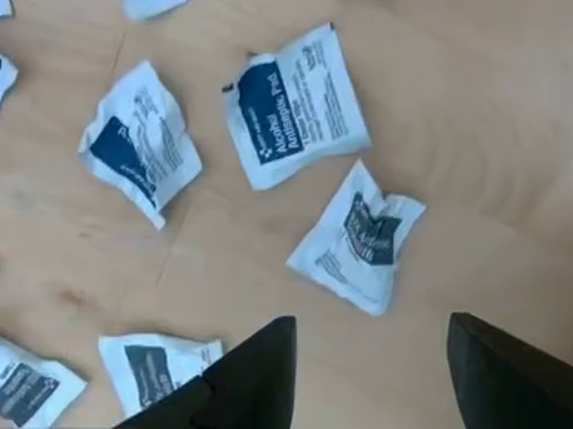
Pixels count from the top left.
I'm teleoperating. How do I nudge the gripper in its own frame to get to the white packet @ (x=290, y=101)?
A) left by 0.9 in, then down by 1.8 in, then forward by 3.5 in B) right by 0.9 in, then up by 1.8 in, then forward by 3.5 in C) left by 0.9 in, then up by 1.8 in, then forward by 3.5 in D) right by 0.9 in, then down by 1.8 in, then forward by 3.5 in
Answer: C
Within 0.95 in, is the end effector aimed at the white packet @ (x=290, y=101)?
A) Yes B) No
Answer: B
